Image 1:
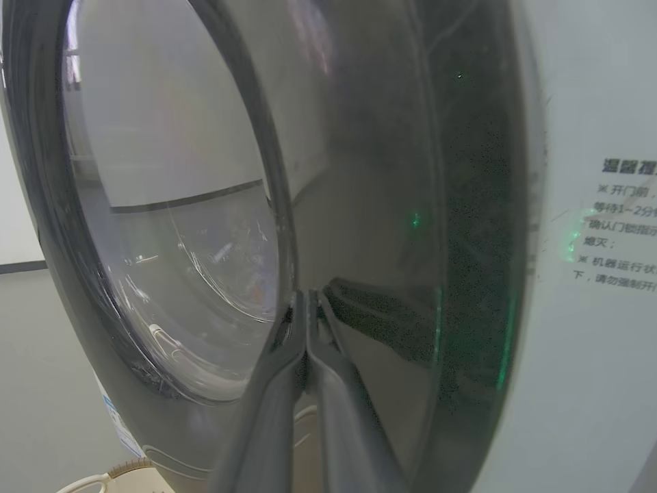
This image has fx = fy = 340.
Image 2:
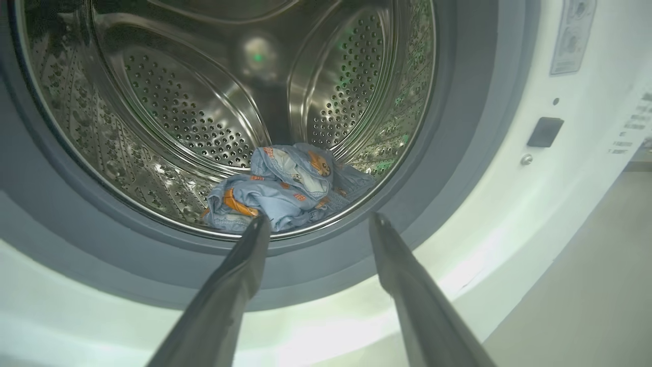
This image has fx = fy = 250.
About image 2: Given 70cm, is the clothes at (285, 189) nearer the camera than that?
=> Yes.
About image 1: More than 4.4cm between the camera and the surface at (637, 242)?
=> Yes.
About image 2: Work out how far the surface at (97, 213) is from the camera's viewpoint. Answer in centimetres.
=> Judging by eye, the surface at (97, 213) is 17.8cm from the camera.
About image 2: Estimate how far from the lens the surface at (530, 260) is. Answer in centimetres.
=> The distance from the camera to the surface at (530, 260) comes out to 19.9cm.
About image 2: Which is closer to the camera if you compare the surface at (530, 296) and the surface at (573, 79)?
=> Between the surface at (530, 296) and the surface at (573, 79), the one more in the foreground is the surface at (573, 79).
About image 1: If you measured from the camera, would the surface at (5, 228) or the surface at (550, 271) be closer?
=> Of the surface at (5, 228) and the surface at (550, 271), the one in front from the camera's view is the surface at (550, 271).
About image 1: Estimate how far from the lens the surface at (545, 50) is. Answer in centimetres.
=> The camera sees the surface at (545, 50) at a depth of 10.4cm.
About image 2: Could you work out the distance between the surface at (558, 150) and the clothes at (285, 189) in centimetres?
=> The straight-line distance between the surface at (558, 150) and the clothes at (285, 189) is 23.6cm.
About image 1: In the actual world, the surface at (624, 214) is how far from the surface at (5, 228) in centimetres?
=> The estimated distance from the surface at (5, 228) to the surface at (624, 214) is 159.0cm.
